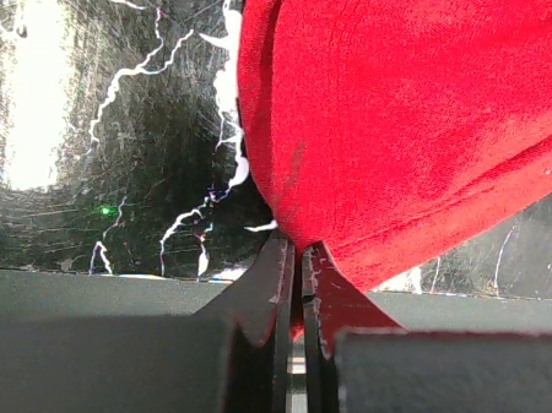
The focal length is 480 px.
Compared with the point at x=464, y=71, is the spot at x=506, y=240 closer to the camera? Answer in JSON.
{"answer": false}
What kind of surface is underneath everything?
A shiny black surface with white veins
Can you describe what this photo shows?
A dark gripper at the bottom of the view is holding the edge of a piece of soft red fabric. The fabric is spread over a shiny black surface with white, marble-like veins. Bright light reflects off the surface at the upper left.
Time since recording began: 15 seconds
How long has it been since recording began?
It has been 15 seconds since recording began.
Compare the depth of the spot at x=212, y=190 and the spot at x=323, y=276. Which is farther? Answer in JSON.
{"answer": "spot at x=212, y=190"}
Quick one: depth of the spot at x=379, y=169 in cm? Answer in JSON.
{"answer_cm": 14.5}
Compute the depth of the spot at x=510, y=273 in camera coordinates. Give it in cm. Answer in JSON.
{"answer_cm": 18.8}
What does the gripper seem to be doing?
Gripping a cloth, perhaps to move or fold it
